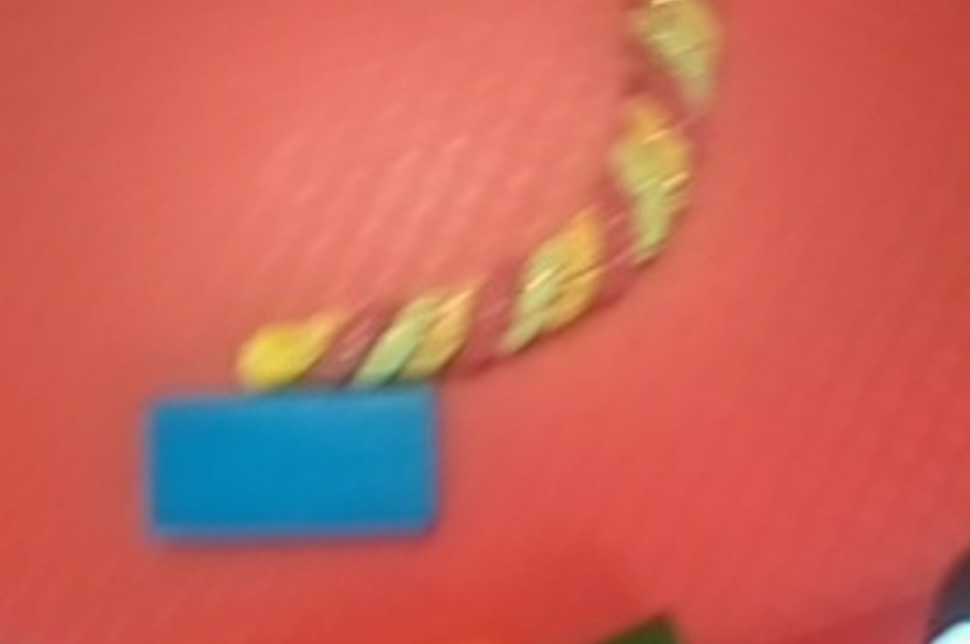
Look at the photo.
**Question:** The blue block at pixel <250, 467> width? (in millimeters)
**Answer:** 30 mm

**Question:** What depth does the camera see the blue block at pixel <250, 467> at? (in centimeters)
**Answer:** 24.2 cm

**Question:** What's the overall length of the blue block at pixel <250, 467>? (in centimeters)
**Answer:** 6.1 cm

